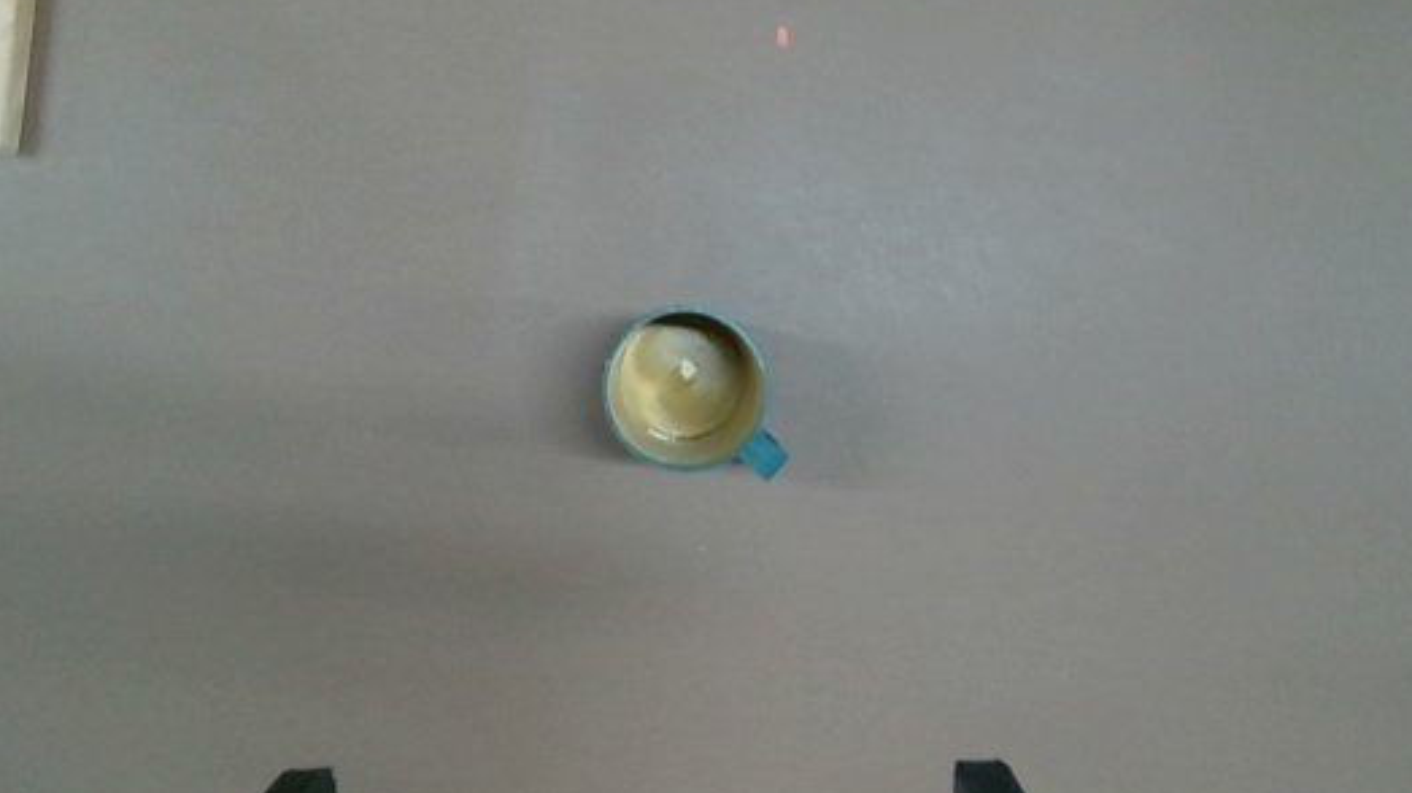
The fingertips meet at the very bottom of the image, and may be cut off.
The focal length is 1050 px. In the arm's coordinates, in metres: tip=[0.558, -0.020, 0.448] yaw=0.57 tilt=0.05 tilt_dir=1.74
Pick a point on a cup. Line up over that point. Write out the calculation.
Cup: at (684, 378)
Where the gripper would land: (676, 457)
Error right in the image ~ 0.005 m
Error up in the image ~ 0.043 m
Image right, in the arm's axes = (cos(yaw), sin(yaw)) = (cos(0.57), sin(0.57)) = (0.842, 0.540)
Image up, in the arm's axes = (-sin(yaw), cos(yaw)) = (-0.540, 0.842)
Move = error right * image right + error up * image up = 0.005 * (0.842, 0.540) + 0.043 * (-0.540, 0.842) = (-0.019, 0.039) m
Goal = tip + move = (0.558, -0.020) + (-0.019, 0.039) = (0.539, 0.019) m
Length of the move = sqrt((-0.019)**2 + 0.039**2) = 0.043 m
Already lined up (within 0.02 m)? 0.043 >= 0.02, so no
